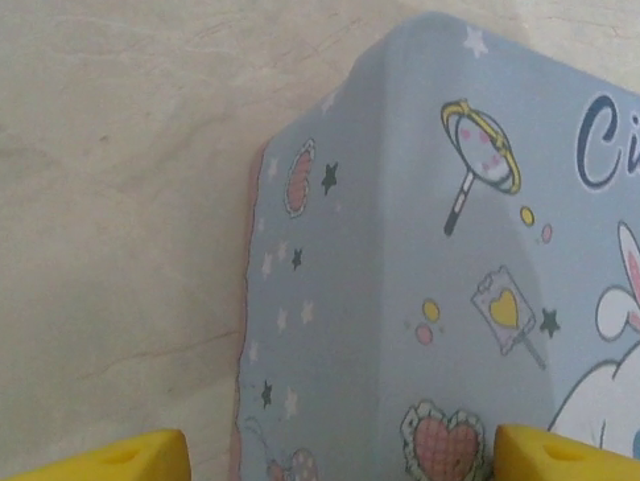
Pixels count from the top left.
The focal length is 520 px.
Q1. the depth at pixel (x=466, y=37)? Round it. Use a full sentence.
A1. Looking through the camera, pixel (x=466, y=37) is about 10 centimeters away.

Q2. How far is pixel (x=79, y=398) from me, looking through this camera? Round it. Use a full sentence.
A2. The z-distance from the camera to pixel (x=79, y=398) is 13 centimeters.

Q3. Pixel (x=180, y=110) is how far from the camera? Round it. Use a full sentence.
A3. Looking through the camera, pixel (x=180, y=110) is about 15 centimeters away.

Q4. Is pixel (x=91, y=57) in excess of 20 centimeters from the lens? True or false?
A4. false

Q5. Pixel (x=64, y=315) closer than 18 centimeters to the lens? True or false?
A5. true

